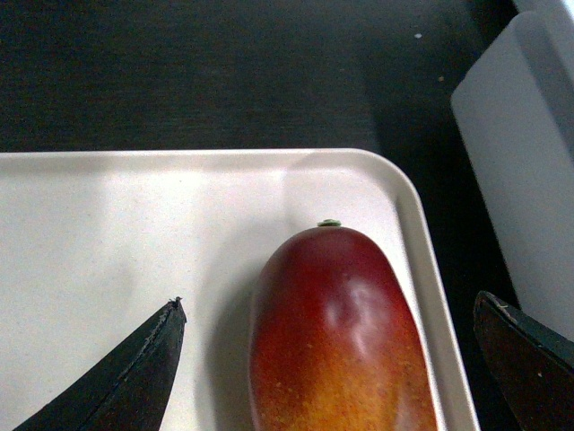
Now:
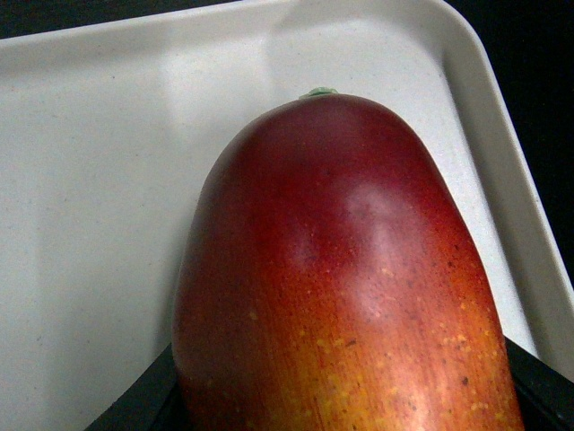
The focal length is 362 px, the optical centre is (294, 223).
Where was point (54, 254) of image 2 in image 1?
[121, 296]
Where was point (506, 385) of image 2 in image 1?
on the gripper
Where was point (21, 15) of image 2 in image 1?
[124, 132]
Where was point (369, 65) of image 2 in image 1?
[348, 198]
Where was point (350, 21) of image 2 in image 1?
[339, 168]
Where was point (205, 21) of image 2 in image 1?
[248, 157]
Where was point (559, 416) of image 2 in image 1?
on the gripper
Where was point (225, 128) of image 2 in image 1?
[251, 226]
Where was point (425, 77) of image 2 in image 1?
[383, 210]
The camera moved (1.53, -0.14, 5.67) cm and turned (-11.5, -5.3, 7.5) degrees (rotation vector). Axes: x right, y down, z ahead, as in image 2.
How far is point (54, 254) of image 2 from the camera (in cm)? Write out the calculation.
Match in image 1: (121, 296)
Lens distortion: small
Corrected for the turn = (121, 296) rotated by (11.5, 5.3, -7.5) degrees = (170, 240)
Shift in x = 170 - 54 = 116 px
Pixels from centre = 170 - 294 = -124 px
Depth = (focal length × move right - pixels from centre × move ahead) / shift = (362 × 1.53 - (-124) × 5.67) / 116 = (553.86 - (-703.08)) / 116 = 1256.94 / 116 = 10.8 cm
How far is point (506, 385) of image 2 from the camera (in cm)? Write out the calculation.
Match in image 1: it moves with the camera, so can't triangulate
Estimated depth ≈ 6.2 cm
